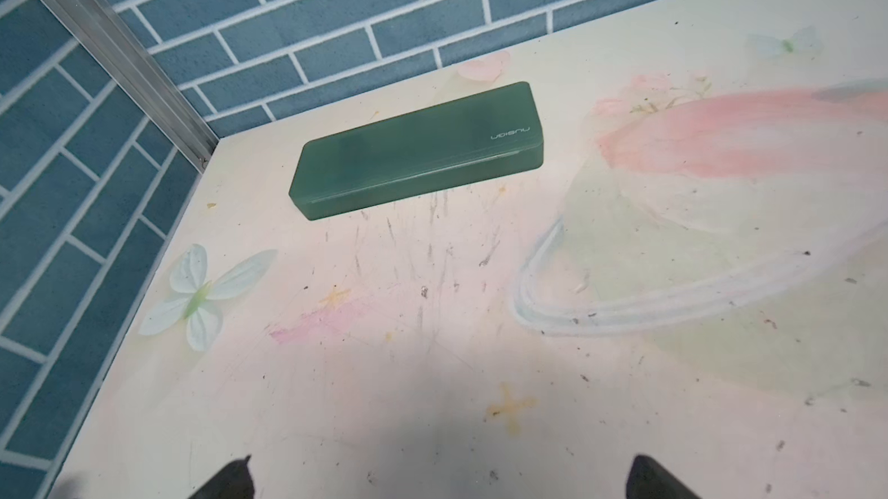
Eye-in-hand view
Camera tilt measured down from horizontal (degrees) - 49 degrees
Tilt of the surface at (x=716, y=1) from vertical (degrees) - 90 degrees
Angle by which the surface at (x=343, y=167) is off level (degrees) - 6 degrees
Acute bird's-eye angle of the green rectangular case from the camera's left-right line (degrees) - 1 degree
